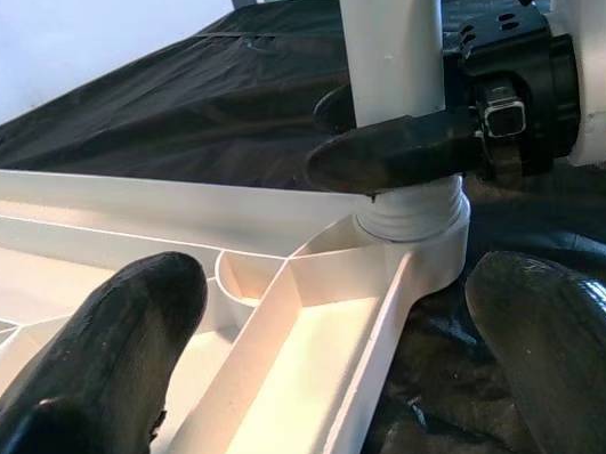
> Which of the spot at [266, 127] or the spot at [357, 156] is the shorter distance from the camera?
The spot at [357, 156].
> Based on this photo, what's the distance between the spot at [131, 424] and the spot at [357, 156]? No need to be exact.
5 in.
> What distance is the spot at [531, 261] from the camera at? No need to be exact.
3 in.
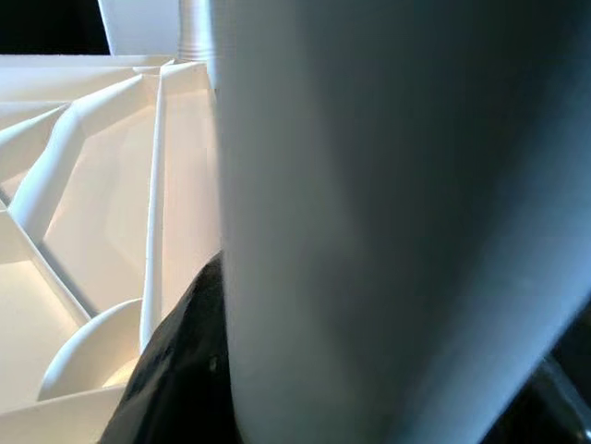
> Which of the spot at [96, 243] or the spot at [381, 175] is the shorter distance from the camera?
The spot at [381, 175].
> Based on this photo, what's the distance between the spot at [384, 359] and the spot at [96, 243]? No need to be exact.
7 in.
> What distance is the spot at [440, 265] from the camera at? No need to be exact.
2 in.
